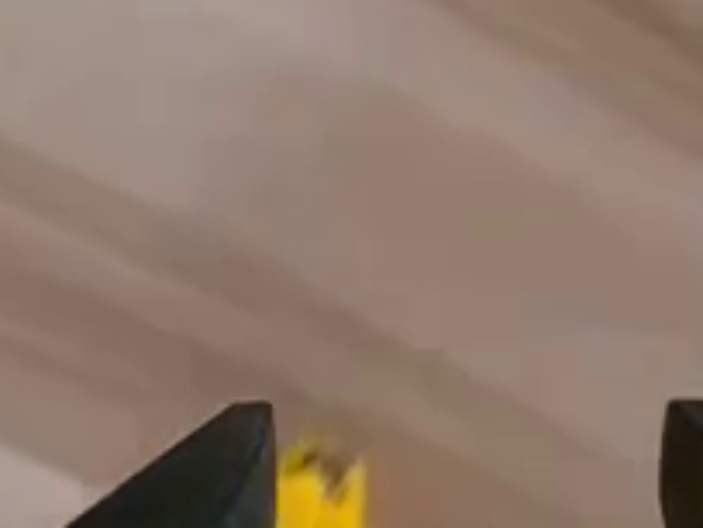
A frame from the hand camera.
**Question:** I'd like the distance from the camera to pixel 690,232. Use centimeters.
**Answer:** 17.0 centimeters

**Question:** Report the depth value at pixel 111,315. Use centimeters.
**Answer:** 19.0 centimeters

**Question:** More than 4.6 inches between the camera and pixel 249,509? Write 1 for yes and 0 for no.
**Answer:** 0

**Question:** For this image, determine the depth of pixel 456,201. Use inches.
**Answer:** 6.9 inches

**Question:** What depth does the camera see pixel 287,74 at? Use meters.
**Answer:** 0.176 meters

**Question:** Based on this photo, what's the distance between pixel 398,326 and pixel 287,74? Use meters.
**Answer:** 0.044 meters

